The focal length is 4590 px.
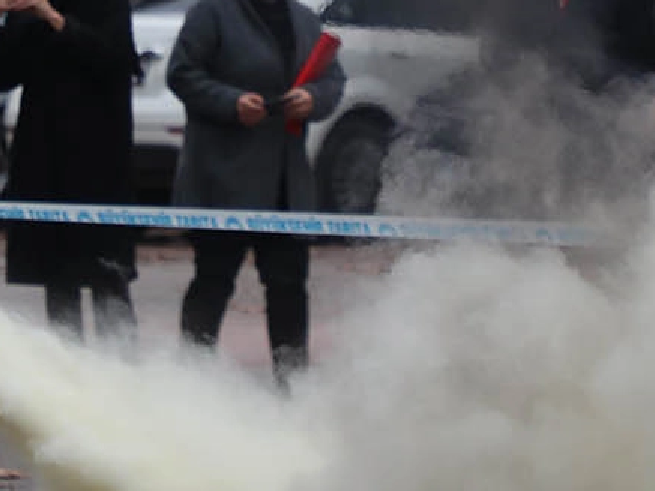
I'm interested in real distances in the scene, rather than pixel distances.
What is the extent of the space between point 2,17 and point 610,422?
28.9ft

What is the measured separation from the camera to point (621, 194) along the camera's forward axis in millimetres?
9116

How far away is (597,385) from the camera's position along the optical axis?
834 cm

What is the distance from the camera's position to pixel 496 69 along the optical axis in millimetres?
9448

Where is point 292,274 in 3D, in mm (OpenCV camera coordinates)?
(-132, 106, 17112)

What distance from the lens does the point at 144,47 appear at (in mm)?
30187

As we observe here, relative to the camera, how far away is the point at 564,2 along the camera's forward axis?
9.82m

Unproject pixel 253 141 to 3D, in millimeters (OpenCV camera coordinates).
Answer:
(-279, -388, 17177)

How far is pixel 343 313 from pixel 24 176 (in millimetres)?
7570

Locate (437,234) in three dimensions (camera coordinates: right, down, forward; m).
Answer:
(0.22, -0.02, 9.29)

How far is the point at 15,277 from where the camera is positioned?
1674cm

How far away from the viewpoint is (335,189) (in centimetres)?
2224

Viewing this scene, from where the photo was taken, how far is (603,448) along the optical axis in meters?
8.31

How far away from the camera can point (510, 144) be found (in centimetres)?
938

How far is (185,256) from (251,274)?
1920 mm

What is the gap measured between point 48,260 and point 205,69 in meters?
1.16

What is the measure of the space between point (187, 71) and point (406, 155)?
24.5 feet
